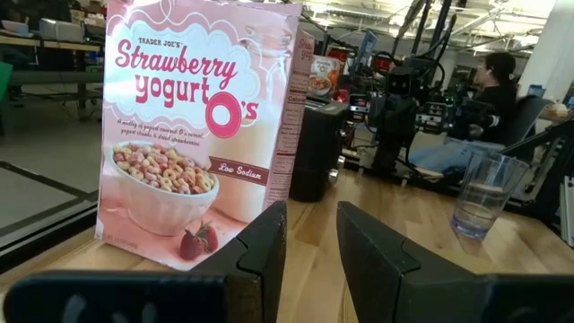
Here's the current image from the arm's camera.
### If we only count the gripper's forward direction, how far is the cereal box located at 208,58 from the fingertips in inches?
~7.1 inches

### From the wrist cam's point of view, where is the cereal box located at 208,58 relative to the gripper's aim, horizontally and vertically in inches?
Left by 3.3 inches, up by 2.2 inches

